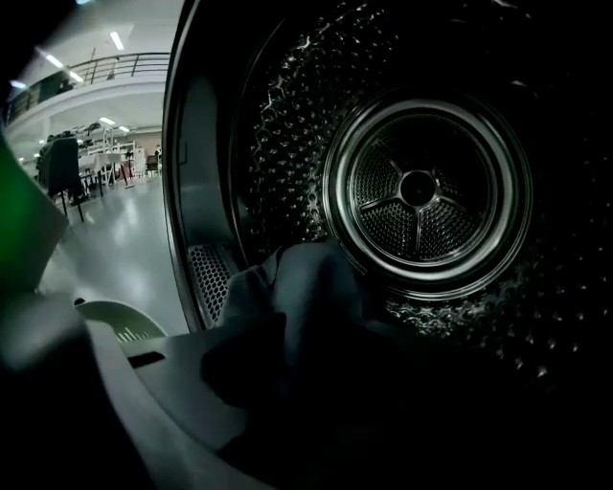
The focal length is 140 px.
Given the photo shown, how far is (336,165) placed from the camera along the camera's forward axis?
434mm

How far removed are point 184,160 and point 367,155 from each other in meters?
0.46

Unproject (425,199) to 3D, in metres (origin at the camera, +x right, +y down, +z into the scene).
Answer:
(0.315, -0.113, 0.307)

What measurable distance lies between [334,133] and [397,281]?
0.49 metres

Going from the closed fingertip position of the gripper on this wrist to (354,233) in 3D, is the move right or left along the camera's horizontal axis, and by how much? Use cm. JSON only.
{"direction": "right", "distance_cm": 17.3}

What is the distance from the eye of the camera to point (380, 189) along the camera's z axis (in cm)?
39.3

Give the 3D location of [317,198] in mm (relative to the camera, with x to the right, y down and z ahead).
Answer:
(41, -152, 485)

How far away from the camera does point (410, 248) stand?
0.36m

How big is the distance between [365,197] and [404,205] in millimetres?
125

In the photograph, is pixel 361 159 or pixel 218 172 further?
pixel 361 159

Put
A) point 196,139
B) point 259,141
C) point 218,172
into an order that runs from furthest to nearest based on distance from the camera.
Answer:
1. point 259,141
2. point 218,172
3. point 196,139

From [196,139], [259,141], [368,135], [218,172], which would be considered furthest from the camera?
[368,135]

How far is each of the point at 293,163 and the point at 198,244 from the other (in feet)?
1.08

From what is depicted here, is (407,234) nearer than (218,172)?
No

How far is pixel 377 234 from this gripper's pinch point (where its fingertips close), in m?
0.41

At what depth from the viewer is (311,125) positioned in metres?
0.34

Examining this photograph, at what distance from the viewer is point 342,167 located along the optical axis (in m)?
0.44

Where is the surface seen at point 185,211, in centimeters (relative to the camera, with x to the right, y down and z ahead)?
(-15.7, -4.1, 15.4)

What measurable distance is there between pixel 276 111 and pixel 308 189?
0.803 ft

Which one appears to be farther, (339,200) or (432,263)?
(339,200)

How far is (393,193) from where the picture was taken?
1.210ft

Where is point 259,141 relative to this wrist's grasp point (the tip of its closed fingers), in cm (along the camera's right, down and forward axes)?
(-10.1, -28.8, 18.0)

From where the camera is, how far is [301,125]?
1.065 ft

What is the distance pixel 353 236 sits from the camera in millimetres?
474

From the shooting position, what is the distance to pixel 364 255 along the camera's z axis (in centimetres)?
45.6

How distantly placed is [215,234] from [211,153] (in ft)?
0.39
